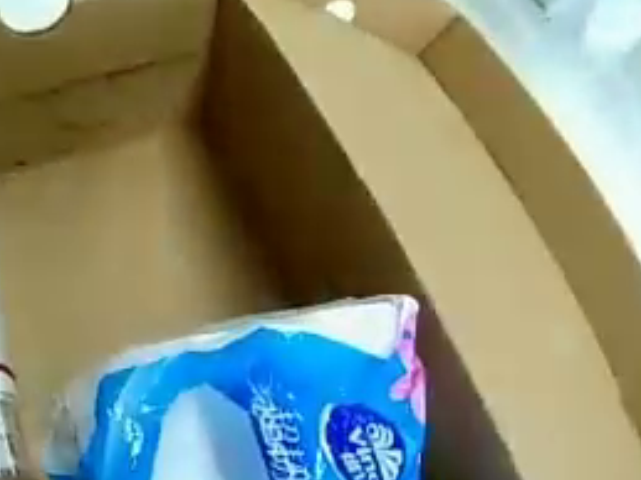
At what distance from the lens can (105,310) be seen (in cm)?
19.7

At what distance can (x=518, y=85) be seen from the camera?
0.26 metres

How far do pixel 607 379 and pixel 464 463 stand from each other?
5.32 inches

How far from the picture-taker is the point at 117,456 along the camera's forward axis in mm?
70

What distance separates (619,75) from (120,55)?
44.3 cm

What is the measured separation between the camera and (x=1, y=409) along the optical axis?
0.15 meters

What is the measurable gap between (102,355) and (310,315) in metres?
0.13

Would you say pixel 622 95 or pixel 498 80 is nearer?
pixel 498 80

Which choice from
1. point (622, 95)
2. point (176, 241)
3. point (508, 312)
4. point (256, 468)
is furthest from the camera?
point (622, 95)

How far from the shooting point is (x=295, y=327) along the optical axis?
86 mm

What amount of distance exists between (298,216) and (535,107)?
15.4 cm

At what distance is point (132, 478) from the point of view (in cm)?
6.8

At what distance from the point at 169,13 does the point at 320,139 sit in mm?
90

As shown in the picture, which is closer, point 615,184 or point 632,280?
point 632,280

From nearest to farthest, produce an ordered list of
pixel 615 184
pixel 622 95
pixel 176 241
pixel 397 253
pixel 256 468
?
1. pixel 256 468
2. pixel 397 253
3. pixel 176 241
4. pixel 615 184
5. pixel 622 95

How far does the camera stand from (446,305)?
5.39 inches

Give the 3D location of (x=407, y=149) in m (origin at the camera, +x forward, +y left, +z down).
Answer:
(0.189, -0.032, -0.033)

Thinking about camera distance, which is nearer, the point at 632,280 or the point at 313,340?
the point at 313,340

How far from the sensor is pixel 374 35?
0.27 m

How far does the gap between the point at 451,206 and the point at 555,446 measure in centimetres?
9.0

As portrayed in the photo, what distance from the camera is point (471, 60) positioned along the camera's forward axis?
28.0 centimetres

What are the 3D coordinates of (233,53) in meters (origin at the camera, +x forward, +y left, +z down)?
(0.203, 0.034, -0.077)

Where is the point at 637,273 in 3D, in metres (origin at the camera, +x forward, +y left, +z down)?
(0.224, -0.156, 0.013)
